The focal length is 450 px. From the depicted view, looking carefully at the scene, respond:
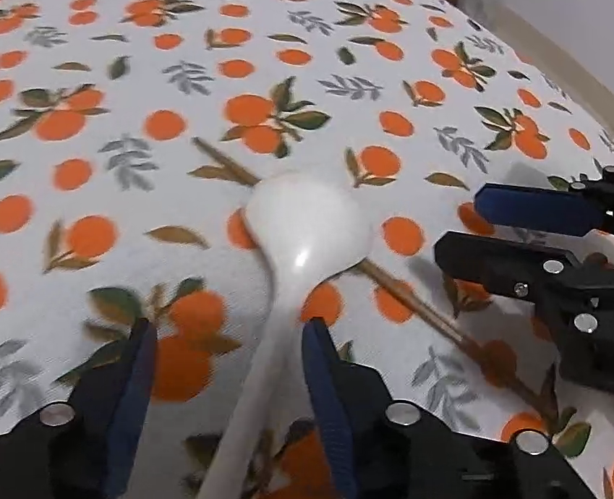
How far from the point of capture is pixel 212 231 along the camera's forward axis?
181 mm

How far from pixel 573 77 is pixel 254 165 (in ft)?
5.538

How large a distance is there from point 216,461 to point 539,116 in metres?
0.298

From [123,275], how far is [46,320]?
3.6 cm

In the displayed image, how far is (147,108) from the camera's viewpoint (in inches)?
8.35

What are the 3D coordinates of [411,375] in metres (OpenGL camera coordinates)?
(0.041, -0.048, -0.164)

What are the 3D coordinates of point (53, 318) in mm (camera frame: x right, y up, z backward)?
(-94, -28, -147)

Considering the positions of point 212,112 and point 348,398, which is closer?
point 348,398

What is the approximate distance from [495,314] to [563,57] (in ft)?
5.464

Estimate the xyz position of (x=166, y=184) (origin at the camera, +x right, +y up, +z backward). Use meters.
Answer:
(-0.062, 0.029, -0.189)

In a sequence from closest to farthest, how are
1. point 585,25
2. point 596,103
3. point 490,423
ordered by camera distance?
point 490,423, point 585,25, point 596,103

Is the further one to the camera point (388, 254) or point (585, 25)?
point (585, 25)

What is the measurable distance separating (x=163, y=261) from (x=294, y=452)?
0.089 meters

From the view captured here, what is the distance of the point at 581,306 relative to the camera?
0.113 meters

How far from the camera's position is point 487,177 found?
9.15 inches

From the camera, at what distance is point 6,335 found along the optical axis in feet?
0.453

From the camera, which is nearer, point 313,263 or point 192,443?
point 192,443

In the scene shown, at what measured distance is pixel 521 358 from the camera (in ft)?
0.582

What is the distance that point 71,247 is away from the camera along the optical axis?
6.44 inches

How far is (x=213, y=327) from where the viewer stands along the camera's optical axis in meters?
0.160

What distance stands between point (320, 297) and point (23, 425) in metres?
0.123

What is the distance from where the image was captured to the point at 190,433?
138mm

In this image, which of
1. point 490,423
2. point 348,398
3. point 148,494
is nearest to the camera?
point 348,398
